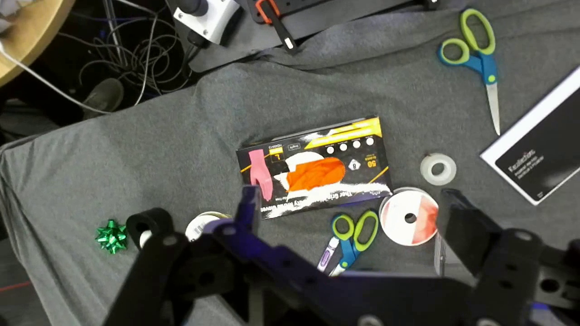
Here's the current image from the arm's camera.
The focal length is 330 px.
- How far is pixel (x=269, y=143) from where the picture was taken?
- approximately 0.556 m
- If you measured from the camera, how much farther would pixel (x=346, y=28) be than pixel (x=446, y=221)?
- approximately 0.382 m
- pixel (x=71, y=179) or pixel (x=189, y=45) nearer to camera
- pixel (x=189, y=45)
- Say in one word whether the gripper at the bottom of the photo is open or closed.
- Open
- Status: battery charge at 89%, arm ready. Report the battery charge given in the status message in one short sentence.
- The battery charge is 89%.
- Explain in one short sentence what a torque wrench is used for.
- A torque wrench is used to tighten a bolt or nut to a specific torque.
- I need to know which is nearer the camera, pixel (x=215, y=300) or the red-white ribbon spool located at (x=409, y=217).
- the red-white ribbon spool located at (x=409, y=217)
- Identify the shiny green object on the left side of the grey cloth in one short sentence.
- It is a green gift bow.
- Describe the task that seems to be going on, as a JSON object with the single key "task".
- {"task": "picking up or sorting craft and household items on a grey cloth"}
